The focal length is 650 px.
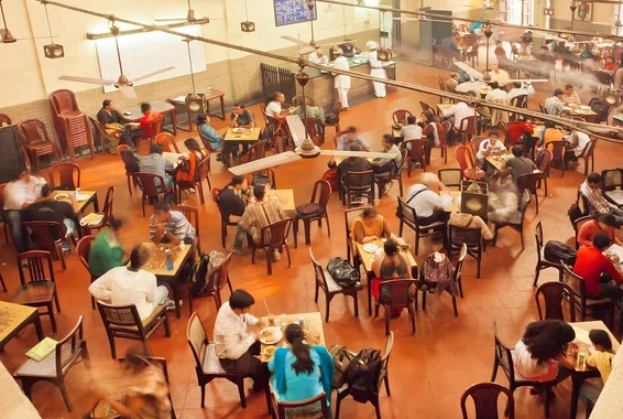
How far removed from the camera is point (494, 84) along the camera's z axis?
37.9ft

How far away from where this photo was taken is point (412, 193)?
857 cm

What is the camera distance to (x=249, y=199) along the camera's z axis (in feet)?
29.1

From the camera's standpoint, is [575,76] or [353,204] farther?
[575,76]

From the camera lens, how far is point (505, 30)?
2186 centimetres

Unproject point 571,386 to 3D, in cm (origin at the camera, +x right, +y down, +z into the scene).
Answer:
(247, 168, 612)

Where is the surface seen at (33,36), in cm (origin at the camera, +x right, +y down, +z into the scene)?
(-495, -307, 1155)

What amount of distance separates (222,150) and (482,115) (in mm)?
5258

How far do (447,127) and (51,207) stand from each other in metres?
6.96

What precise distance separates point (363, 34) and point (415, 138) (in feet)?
26.2

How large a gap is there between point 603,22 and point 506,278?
489 inches

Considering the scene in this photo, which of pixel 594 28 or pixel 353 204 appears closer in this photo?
pixel 353 204

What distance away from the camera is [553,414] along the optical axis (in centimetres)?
586

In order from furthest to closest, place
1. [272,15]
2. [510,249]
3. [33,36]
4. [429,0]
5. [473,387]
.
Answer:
1. [429,0]
2. [272,15]
3. [33,36]
4. [510,249]
5. [473,387]

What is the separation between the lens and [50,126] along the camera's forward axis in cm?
1229

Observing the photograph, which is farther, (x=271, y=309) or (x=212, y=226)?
(x=212, y=226)

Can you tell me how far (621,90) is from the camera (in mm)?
13917

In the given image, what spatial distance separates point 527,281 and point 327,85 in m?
8.11

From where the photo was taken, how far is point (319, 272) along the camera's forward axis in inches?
282

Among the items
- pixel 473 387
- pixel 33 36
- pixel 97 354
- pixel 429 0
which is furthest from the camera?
pixel 429 0

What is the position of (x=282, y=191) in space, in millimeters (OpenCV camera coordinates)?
(-416, -260, 9237)

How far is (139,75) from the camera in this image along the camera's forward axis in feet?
44.4

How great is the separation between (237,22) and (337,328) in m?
9.60
